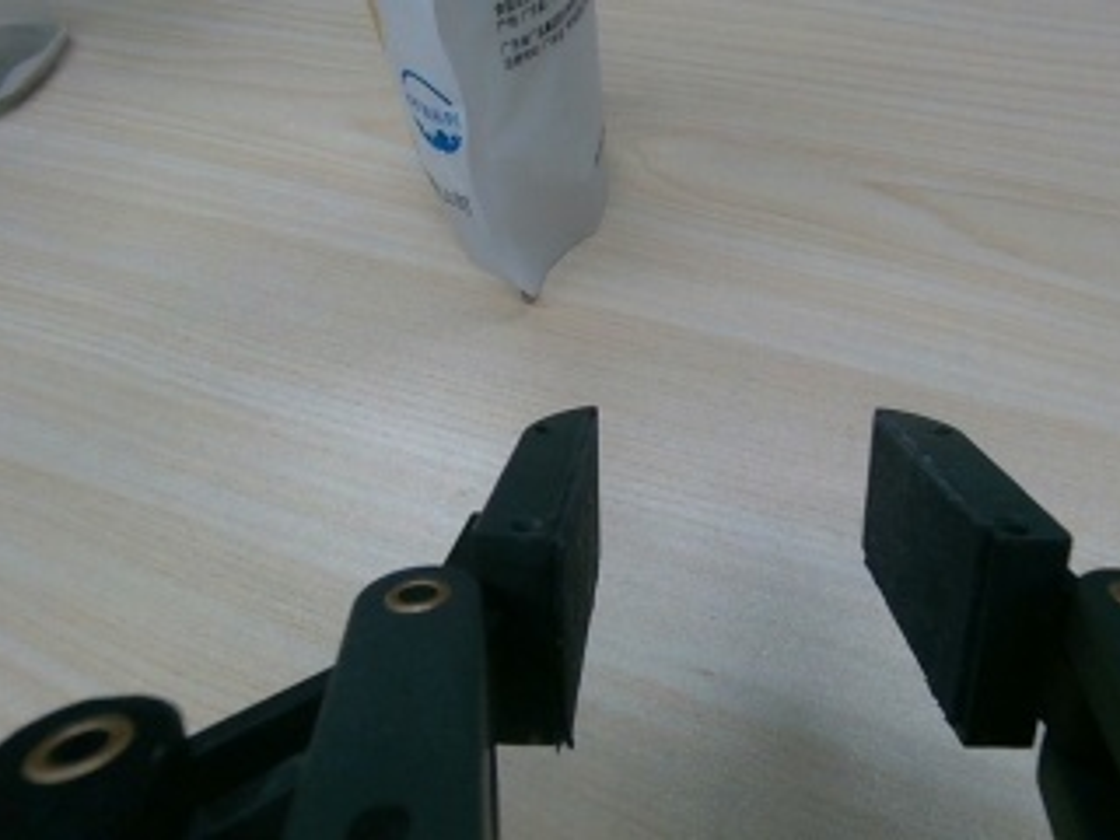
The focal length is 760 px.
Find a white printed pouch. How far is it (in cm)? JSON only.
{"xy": [495, 61], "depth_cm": 14.7}
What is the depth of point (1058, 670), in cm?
7.1
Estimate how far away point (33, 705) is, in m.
0.130
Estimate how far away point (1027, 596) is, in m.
0.071
